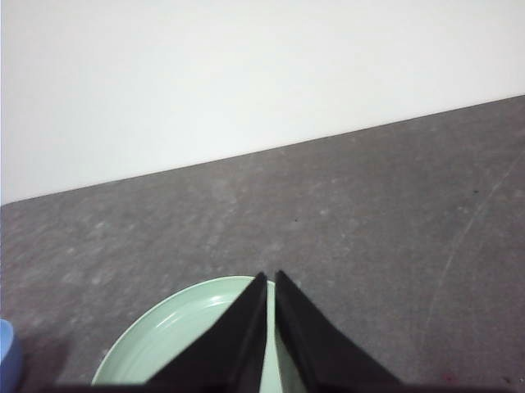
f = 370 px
distance, fingertips to the green plate at (177,340): 29.4 centimetres
Image vertical correction to aim the fingers at the blue bowl at (9,354): Down
the blue bowl at (9,354) approach depth from the jaw tips: 16.7 centimetres
the blue bowl at (9,354) left-right relation to gripper: Left
